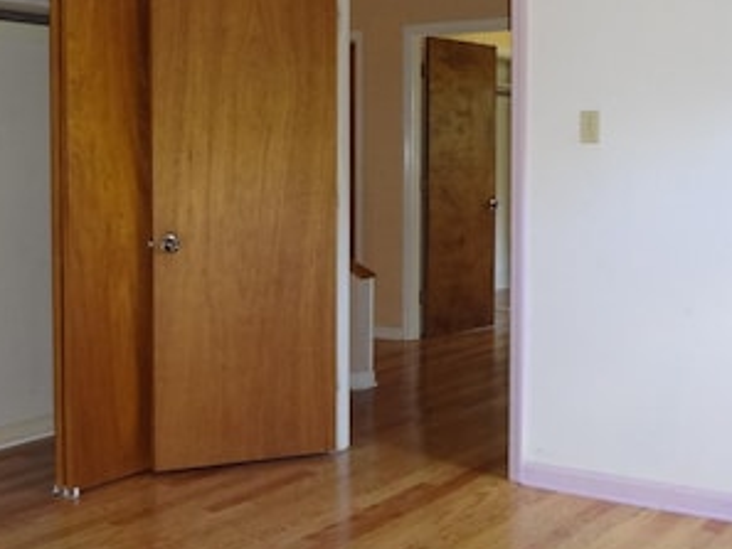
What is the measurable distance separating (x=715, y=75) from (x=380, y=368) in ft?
10.1

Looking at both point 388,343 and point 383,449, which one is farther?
point 388,343

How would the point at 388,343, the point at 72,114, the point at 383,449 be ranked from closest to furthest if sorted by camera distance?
1. the point at 72,114
2. the point at 383,449
3. the point at 388,343

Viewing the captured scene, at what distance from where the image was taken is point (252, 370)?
4.43 metres

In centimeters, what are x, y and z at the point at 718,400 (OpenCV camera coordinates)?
(117, 41, 391)

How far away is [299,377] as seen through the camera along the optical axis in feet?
14.8

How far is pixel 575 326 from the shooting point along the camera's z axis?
415 centimetres

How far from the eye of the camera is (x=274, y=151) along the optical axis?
436 cm

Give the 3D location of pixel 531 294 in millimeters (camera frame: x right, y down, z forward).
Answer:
(596, 67, 4195)

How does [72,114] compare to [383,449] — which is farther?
[383,449]

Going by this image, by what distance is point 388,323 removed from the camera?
7443 mm

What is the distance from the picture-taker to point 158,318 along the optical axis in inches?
165

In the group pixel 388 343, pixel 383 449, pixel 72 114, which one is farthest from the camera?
pixel 388 343

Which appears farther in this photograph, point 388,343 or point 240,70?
point 388,343

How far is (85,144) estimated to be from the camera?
3940 mm

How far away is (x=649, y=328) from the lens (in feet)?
13.1

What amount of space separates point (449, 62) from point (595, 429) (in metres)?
4.03

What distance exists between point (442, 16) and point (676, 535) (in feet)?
13.9

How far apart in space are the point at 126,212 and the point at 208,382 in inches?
28.4

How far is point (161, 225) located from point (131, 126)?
38 centimetres

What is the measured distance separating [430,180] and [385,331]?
3.36 ft

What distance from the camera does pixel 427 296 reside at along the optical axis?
7449 millimetres

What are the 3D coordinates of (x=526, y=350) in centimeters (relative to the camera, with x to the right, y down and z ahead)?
(58, 27, 423)
